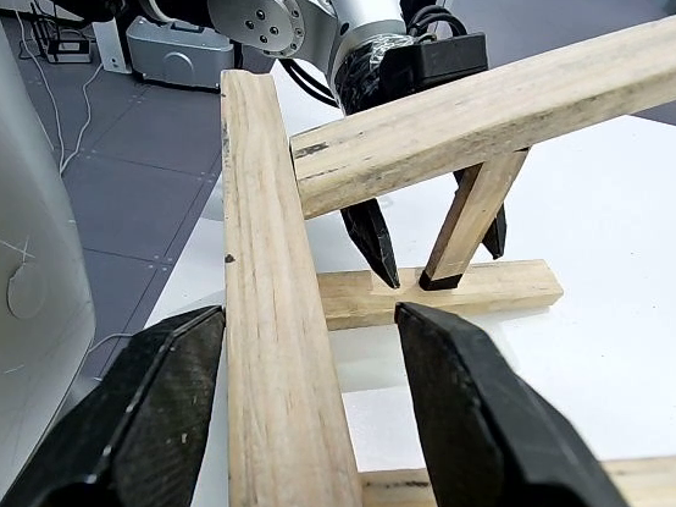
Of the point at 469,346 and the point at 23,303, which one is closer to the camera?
the point at 469,346

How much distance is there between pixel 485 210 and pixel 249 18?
216 mm

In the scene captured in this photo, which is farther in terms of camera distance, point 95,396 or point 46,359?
point 46,359

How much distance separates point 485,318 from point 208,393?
0.786 ft

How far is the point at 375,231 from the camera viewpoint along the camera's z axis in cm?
21.9

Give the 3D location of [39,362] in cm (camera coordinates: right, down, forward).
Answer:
(-13.1, 4.7, 15.1)

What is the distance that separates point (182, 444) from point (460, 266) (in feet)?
0.723

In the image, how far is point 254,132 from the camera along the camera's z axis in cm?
14.5

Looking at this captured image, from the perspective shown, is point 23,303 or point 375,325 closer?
point 23,303

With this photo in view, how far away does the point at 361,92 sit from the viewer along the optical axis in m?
0.239

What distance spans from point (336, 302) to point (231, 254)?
0.153 metres

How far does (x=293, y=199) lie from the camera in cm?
12.1

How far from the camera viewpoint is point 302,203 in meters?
0.132

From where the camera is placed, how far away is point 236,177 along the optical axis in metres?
0.127

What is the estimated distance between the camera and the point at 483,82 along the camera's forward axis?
140 millimetres

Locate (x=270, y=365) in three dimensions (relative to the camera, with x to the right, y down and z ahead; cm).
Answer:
(-1.6, 2.7, 8.6)

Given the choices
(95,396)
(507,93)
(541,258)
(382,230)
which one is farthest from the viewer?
(541,258)

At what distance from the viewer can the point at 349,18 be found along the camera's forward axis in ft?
0.867

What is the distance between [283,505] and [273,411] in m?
0.019

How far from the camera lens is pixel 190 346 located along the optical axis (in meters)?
0.075

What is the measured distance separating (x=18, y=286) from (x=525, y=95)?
196 millimetres

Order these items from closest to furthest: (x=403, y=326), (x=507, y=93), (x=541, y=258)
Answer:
(x=403, y=326) → (x=507, y=93) → (x=541, y=258)

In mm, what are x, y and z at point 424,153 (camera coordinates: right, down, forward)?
(28, -33, 131)
